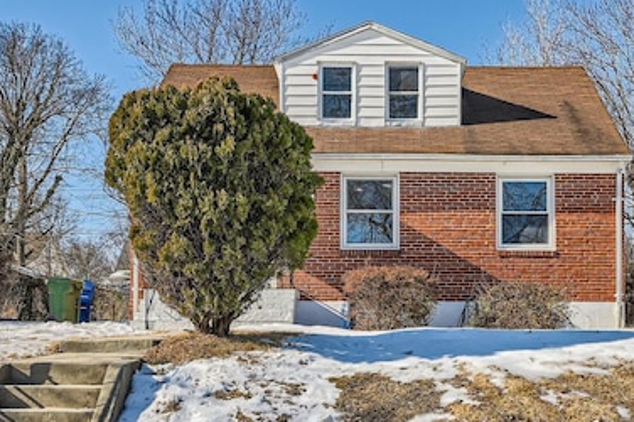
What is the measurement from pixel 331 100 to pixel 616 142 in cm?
566

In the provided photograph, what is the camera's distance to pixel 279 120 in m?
9.60

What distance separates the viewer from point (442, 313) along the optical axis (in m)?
15.4

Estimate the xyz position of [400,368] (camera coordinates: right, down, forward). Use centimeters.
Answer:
(88, 167, 879)

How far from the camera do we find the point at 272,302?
48.8 ft

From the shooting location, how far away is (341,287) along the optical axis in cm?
1568

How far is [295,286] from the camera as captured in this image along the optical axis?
15567 mm

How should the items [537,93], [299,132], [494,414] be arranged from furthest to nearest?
[537,93] → [299,132] → [494,414]

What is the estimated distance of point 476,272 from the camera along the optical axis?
15584 millimetres

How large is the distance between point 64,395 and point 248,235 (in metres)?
2.51

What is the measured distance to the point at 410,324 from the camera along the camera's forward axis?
44.1 feet

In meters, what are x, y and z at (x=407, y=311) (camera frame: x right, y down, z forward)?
(1.45, 1.61, 13.44)

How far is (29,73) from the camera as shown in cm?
3780

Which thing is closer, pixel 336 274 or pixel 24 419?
pixel 24 419

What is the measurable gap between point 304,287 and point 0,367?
7.94 m

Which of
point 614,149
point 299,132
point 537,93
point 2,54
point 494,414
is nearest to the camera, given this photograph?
point 494,414

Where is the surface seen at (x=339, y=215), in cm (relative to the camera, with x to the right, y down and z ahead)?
(43, 8, 1596)

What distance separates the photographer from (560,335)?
1011cm

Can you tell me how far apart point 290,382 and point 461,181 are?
8.43m

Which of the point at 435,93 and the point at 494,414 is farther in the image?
the point at 435,93

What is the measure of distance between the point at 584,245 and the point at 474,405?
28.4 feet

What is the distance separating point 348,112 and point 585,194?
4976 millimetres

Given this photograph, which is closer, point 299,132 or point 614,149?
point 299,132
